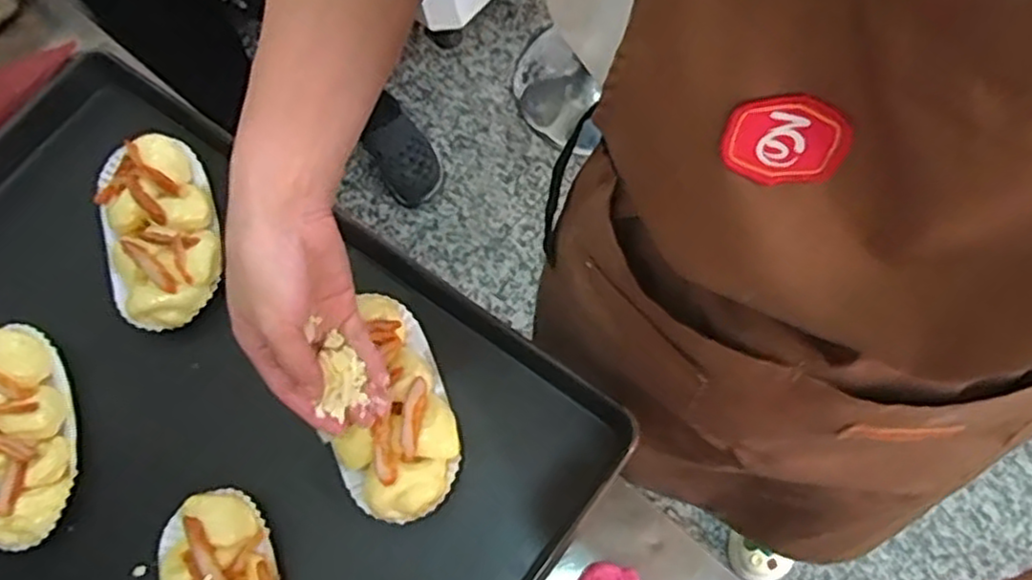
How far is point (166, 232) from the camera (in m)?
0.56
